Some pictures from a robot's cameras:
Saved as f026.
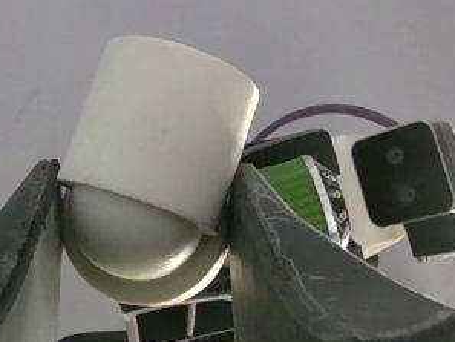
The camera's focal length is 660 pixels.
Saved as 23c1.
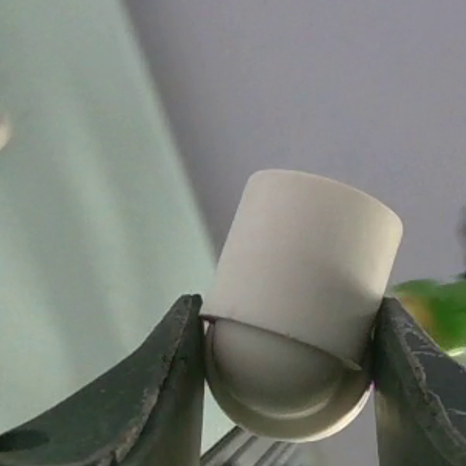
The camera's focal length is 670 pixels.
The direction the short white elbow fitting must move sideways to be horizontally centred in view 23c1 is left.
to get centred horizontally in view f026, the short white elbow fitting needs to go right.
